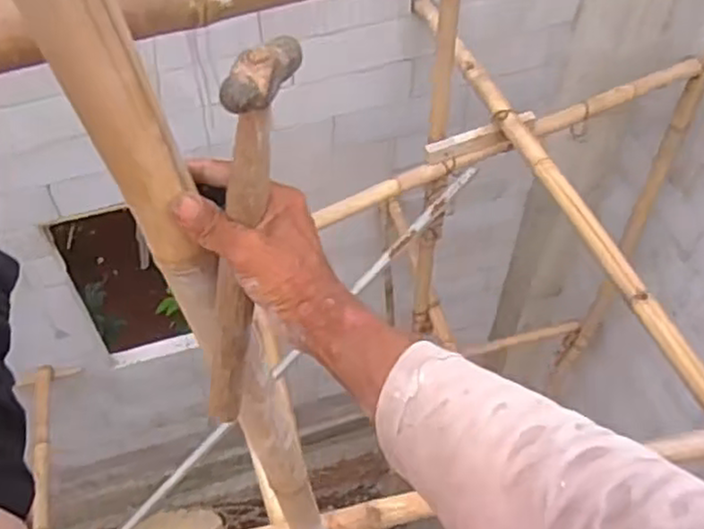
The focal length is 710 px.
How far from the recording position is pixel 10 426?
1.079 ft

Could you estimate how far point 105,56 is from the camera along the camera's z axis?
1.125 ft

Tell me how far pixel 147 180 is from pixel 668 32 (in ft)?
8.333

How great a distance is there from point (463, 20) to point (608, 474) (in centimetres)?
264.2

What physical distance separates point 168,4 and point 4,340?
10.30 inches

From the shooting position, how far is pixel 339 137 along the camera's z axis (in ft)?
9.414

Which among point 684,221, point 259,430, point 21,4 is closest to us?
point 21,4

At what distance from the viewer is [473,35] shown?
9.151 feet

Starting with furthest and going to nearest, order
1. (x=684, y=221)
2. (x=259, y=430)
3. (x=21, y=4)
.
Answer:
(x=684, y=221) → (x=259, y=430) → (x=21, y=4)

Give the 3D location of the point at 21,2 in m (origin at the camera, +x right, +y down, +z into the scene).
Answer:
(-0.156, -0.124, 0.314)

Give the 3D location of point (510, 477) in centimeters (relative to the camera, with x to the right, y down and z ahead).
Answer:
(7.5, 10.4, 36.0)

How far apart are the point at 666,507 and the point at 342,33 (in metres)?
2.383

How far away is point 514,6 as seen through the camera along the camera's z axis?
8.777ft

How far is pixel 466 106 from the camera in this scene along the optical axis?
2716mm

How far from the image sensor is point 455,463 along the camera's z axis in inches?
15.18

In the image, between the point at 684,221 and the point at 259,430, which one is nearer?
the point at 259,430

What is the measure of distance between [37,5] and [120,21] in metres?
0.043

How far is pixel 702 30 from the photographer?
246.4cm

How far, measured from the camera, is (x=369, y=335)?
43.5 centimetres

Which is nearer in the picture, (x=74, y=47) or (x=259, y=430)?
(x=74, y=47)

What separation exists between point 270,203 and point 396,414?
0.534 feet

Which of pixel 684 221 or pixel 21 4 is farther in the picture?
pixel 684 221

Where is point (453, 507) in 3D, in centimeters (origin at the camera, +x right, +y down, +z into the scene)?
(5.1, 12.8, 38.7)
